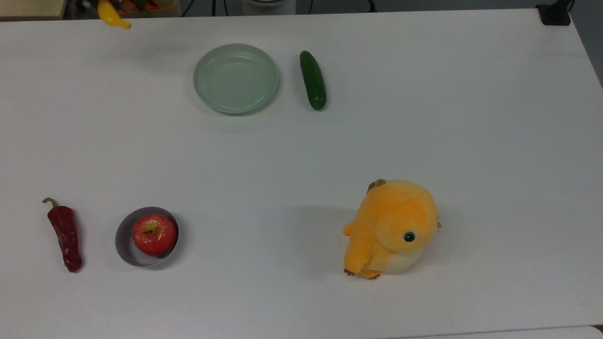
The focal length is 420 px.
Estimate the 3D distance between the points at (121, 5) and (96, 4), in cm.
4.2
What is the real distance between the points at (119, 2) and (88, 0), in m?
0.05
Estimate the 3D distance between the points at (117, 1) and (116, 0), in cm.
0.5
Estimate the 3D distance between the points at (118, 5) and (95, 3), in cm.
3.7
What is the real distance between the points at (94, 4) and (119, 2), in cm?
4.4
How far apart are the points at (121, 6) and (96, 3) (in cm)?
4.2
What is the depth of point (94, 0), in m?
0.77
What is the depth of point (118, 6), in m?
0.78
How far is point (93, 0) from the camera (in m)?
0.76
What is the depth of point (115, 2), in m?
0.77
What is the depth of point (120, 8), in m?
0.79
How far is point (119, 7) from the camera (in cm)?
78.3
